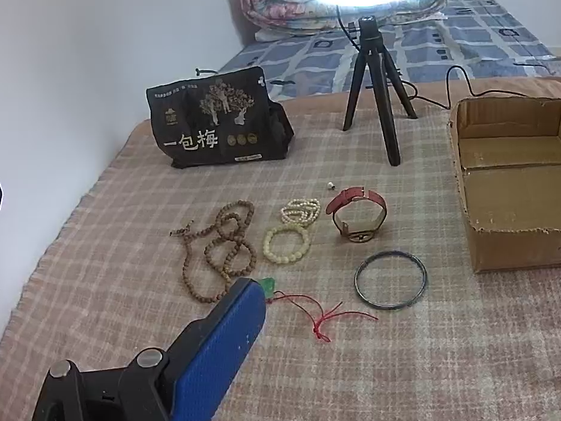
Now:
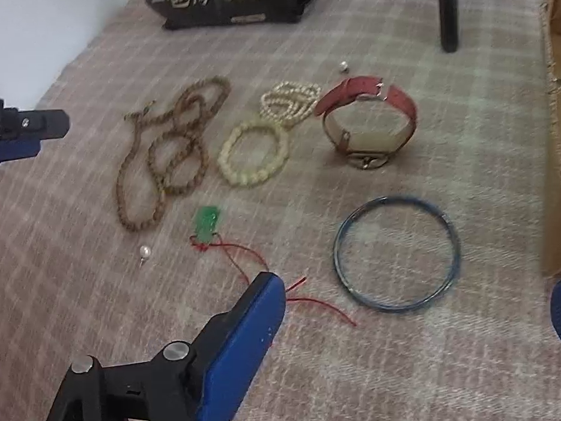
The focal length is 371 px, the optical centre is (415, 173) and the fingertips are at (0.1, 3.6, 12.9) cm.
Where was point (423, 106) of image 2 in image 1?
[388, 201]
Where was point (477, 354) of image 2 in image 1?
[448, 320]
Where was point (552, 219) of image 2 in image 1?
[470, 243]
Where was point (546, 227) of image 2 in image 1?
[470, 249]
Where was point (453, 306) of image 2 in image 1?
[429, 299]
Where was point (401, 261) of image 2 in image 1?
[394, 283]
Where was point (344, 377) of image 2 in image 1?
[377, 347]
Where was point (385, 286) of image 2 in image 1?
[388, 297]
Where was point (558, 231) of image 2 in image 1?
[473, 247]
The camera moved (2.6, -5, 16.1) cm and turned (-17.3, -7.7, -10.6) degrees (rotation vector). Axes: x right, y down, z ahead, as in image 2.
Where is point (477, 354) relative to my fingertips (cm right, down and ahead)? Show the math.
Match in image 1: (448, 320)
Lens distortion: large, but it has little effect on this depth
Corrected for the turn = (448, 320) rotated by (17.3, 7.7, 10.6) degrees = (479, 211)
Disparity in y = 211 - 354 = -143 px
Pixels from centre = 211 - 173 = 38 px
Depth = (focal length * move down - pixels from centre * move ahead) / disparity = (371 * (-5) - 38 * 16.1) / (-143) = (-1855 - 611.8) / (-143) = -2466.8 / (-143) = 17.3 cm
Right of the camera ~ 3.2 cm
Down from the camera ~ 9.3 cm
From the fingertips = (right, down, depth) - fingertips = (3.2, 9.3, 17.3) - (0.1, 3.6, 12.9) = (3.1, 5.7, 4.4) cm
Between the fingers? no
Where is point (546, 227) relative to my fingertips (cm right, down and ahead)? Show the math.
Match in image 1: (470, 249)
Lens distortion: small
Corrected for the turn = (470, 249) rotated by (17.3, 7.7, 10.6) degrees = (516, 150)
Disparity in y = 150 - 227 = -77 px
Pixels from centre = 150 - 173 = -23 px
Depth = (focal length * move down - pixels from centre * move ahead) / disparity = (371 * (-5) - (-23) * 16.1) / (-77) = (-1855 - (-370.3)) / (-77) = -1484.7 / (-77) = 19.3 cm
Right of the camera ~ 7.3 cm
Down from the camera ~ 3.0 cm
From the fingertips = (right, down, depth) - fingertips = (7.3, 3.0, 19.3) - (0.1, 3.6, 12.9) = (7.2, -0.6, 6.4) cm
Between the fingers? no
